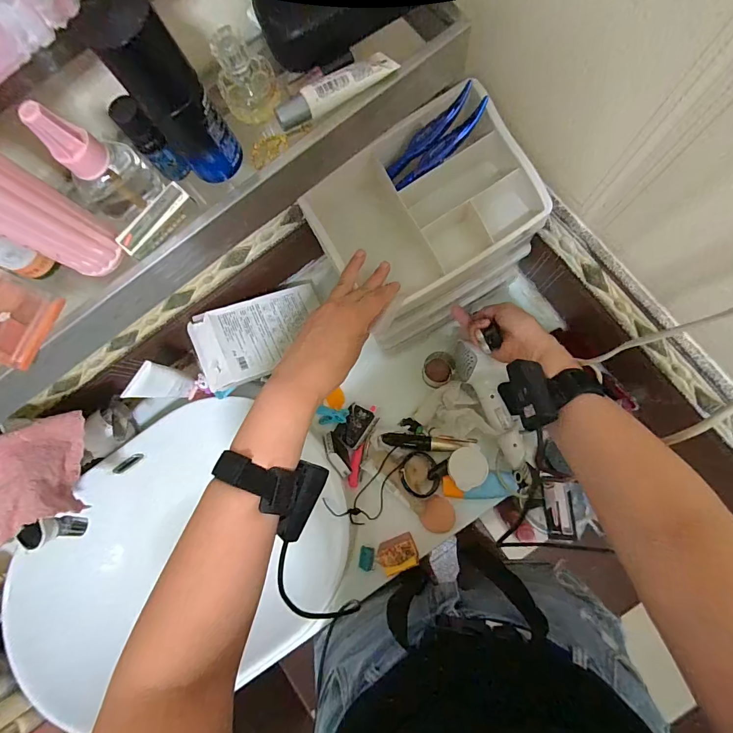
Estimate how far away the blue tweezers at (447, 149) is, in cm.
42.2
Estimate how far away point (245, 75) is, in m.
0.272
